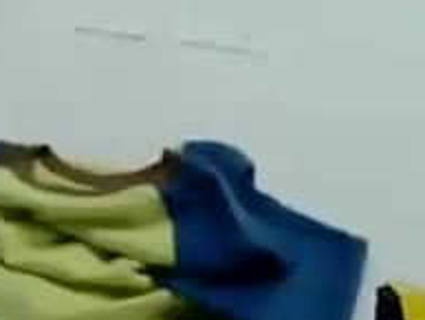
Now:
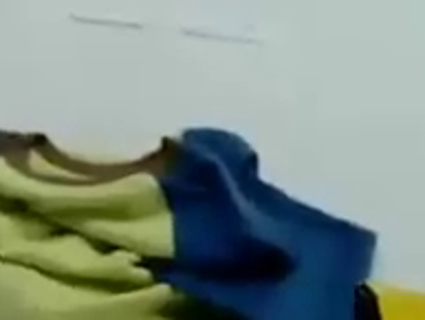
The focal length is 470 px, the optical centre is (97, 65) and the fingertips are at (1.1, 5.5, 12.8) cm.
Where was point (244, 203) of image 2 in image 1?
[241, 213]
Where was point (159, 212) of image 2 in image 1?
[160, 221]
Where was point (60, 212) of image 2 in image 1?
[65, 221]
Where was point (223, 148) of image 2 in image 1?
[222, 161]
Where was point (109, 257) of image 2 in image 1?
[111, 264]
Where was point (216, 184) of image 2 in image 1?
[215, 194]
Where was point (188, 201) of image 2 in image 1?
[187, 210]
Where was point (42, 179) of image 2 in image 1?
[48, 190]
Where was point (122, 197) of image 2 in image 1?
[124, 207]
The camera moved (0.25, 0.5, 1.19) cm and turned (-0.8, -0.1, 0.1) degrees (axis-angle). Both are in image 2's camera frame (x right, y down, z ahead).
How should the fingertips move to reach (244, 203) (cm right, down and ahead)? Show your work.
In image 1: (241, 213)
Lens distortion: too large to triangulate
Depth ≈ 25.1 cm
Right of the camera ≈ 8.4 cm
Down from the camera ≈ 7.9 cm
Offset = (right, down, depth) - fingertips = (8.4, 7.9, 25.1) - (1.1, 5.5, 12.8) = (7.3, 2.4, 12.3) cm
Between the fingers? no
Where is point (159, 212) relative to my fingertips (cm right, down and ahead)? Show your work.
In image 1: (160, 221)
Lens distortion: small
With the camera's turn undone = (160, 221) rotated by (0.8, 0.1, -0.1) degrees = (161, 214)
Disparity in x = 161 - 159 = 2 px, too small to triangulate
Depth ≈ 26.9 cm
Right of the camera ≈ 3.7 cm
Down from the camera ≈ 8.8 cm
Offset = (right, down, depth) - fingertips = (3.7, 8.8, 26.9) - (1.1, 5.5, 12.8) = (2.6, 3.3, 14.1) cm
Between the fingers? no
